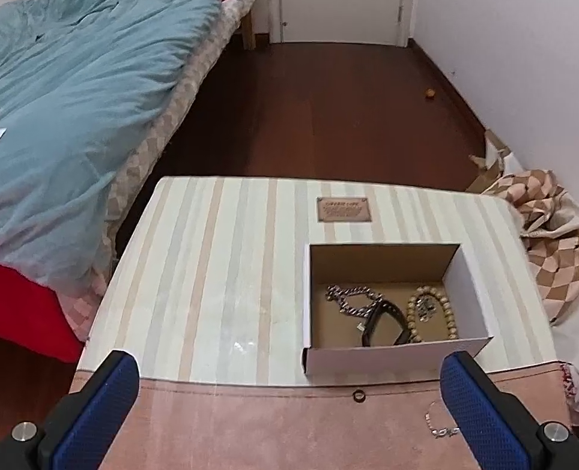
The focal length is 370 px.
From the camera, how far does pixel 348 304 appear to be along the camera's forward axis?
16.28 inches

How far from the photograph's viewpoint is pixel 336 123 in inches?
59.86

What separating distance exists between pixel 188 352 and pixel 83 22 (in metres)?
1.57

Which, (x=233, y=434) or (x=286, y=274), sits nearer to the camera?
(x=233, y=434)

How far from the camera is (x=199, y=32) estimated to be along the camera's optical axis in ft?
3.02

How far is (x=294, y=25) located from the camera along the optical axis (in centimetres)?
218.5

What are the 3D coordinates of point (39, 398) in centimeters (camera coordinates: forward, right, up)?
(71.5, -63.9, -41.3)

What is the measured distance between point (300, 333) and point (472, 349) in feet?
0.60

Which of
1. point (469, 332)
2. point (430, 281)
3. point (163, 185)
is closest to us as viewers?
point (469, 332)

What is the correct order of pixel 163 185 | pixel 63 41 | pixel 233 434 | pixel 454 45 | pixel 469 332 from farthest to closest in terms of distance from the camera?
pixel 454 45
pixel 63 41
pixel 163 185
pixel 469 332
pixel 233 434

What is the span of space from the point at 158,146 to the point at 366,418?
24.58 inches

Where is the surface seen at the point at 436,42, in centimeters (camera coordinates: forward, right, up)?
(180.0, 84.6, 111.3)

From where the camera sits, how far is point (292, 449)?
30.6 cm

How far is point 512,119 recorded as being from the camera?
1.16m

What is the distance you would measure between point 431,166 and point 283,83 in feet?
2.98

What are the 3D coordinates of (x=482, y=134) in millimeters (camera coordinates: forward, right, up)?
(1408, 840, 441)

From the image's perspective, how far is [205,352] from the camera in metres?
0.38

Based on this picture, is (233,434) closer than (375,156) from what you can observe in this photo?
Yes

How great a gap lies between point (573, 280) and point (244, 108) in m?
1.46

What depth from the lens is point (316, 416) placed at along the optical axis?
12.93 inches

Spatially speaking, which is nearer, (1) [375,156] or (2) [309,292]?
(2) [309,292]

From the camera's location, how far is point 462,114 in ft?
5.18

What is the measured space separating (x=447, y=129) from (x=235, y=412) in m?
1.55
